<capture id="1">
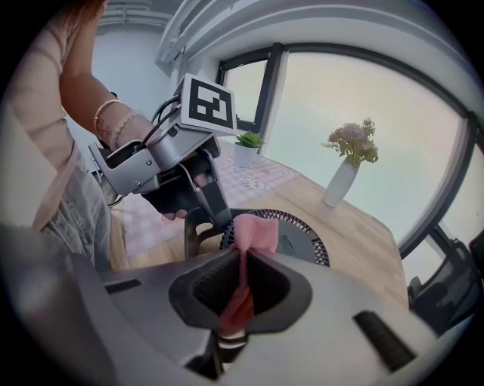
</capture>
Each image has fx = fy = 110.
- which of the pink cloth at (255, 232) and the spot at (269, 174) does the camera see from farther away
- the spot at (269, 174)
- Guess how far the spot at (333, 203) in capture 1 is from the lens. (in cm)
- about 36.1 cm
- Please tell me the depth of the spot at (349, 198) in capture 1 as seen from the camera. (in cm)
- about 73.4 cm
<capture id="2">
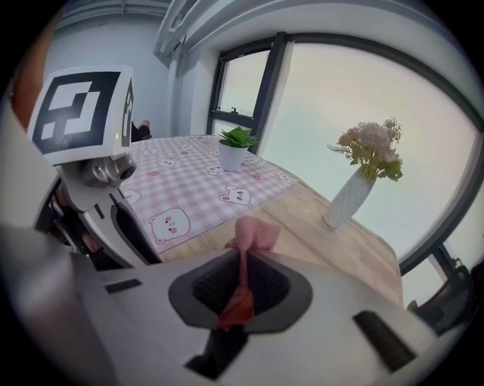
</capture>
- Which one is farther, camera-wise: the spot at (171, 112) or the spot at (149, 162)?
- the spot at (171, 112)
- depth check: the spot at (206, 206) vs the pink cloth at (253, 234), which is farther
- the spot at (206, 206)
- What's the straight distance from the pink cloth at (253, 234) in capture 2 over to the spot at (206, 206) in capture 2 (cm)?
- about 18.0 cm
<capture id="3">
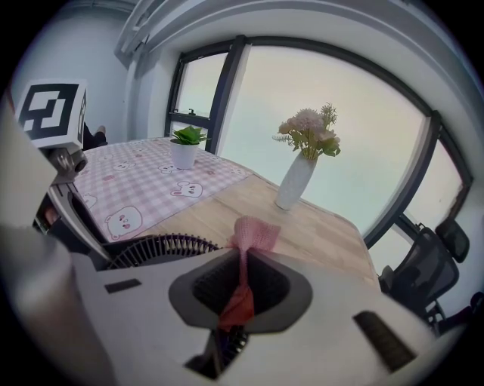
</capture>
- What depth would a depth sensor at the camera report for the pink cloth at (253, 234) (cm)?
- about 11.5 cm
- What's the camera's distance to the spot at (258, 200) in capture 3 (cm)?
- about 37.5 cm
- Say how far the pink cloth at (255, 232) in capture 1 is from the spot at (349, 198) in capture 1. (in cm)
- about 104.9 cm
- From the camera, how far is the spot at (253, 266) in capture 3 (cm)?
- about 9.0 cm
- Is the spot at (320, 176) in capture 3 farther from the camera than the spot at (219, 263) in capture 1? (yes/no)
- yes
